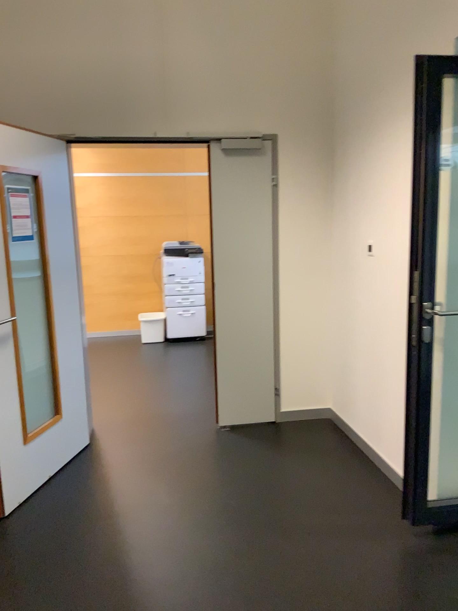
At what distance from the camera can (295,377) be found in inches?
147

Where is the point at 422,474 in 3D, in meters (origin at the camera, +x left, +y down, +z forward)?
(-0.85, 0.77, 2.23)

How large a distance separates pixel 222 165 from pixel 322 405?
1.89 meters

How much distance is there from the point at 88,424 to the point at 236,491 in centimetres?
123

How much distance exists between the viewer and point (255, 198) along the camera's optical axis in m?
3.45

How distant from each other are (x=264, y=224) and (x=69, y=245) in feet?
4.26

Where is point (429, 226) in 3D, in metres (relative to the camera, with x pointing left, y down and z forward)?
(-0.81, -0.29, 2.03)

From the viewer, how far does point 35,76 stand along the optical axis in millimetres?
3160

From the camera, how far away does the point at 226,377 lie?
359 centimetres

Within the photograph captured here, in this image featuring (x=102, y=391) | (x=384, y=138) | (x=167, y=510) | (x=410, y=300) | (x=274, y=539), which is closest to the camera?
(x=410, y=300)

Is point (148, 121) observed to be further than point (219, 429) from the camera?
No

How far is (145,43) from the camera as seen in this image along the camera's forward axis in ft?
10.5

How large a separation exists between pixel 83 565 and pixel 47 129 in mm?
2510

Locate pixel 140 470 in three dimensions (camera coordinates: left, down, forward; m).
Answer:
(0.52, 1.02, 3.02)

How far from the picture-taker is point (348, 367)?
348 cm

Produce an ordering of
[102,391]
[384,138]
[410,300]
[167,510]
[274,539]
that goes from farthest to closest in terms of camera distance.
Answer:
[102,391], [384,138], [167,510], [274,539], [410,300]

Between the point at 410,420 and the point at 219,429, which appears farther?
the point at 219,429

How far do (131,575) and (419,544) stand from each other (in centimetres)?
126

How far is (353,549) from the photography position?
223 cm

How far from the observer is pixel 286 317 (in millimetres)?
3637

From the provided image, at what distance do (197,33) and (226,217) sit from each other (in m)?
1.18

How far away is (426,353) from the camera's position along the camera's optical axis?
213 centimetres

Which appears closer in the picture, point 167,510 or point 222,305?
point 167,510
